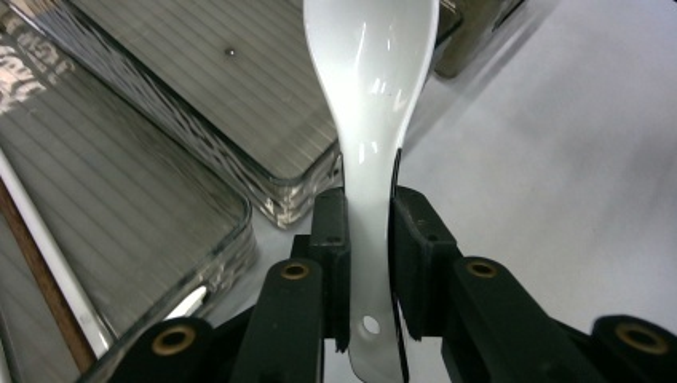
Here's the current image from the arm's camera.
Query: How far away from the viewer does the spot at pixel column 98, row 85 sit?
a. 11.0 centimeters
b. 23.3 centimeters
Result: b
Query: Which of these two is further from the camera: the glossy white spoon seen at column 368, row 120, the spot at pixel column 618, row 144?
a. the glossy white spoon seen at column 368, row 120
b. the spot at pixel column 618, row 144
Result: b
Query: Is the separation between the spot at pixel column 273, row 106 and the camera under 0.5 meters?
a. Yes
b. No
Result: a
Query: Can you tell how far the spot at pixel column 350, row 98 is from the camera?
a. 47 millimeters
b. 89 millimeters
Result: b
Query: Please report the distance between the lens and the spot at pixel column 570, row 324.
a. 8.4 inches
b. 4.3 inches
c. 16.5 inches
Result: a
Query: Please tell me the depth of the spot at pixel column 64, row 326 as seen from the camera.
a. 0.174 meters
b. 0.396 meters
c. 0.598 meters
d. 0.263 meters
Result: a
